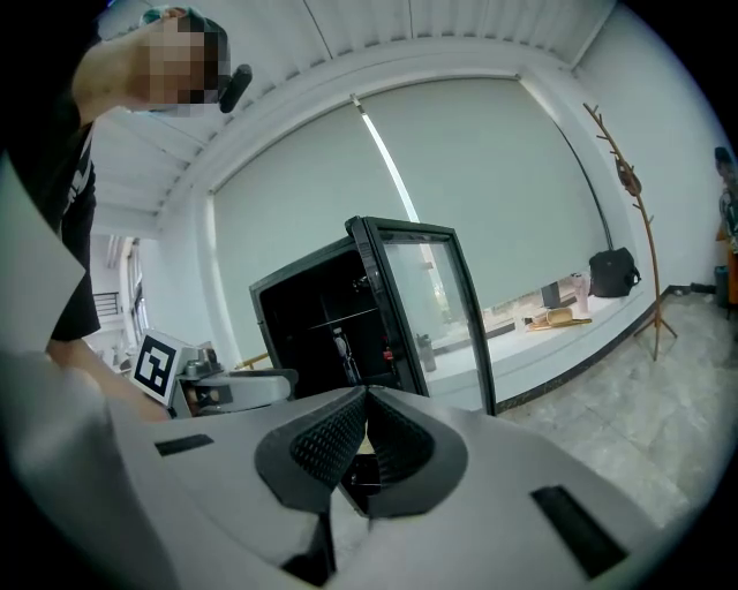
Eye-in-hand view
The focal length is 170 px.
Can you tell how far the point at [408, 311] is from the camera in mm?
348 millimetres
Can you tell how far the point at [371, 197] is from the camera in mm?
1045 millimetres
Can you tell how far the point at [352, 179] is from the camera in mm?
1061 millimetres
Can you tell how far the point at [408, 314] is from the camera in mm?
346 millimetres
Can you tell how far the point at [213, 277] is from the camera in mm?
1295 millimetres
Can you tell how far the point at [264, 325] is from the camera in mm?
445 millimetres
